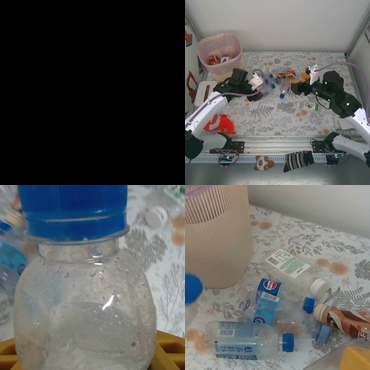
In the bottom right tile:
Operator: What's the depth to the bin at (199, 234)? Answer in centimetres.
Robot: 47.5 centimetres
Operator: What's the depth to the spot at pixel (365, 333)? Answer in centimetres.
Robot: 45.8 centimetres
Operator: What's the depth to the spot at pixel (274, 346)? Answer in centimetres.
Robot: 46.5 centimetres
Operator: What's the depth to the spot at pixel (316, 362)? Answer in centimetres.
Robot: 42.6 centimetres
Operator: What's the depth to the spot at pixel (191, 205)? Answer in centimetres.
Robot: 42.4 centimetres
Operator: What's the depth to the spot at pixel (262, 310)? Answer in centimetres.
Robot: 48.0 centimetres
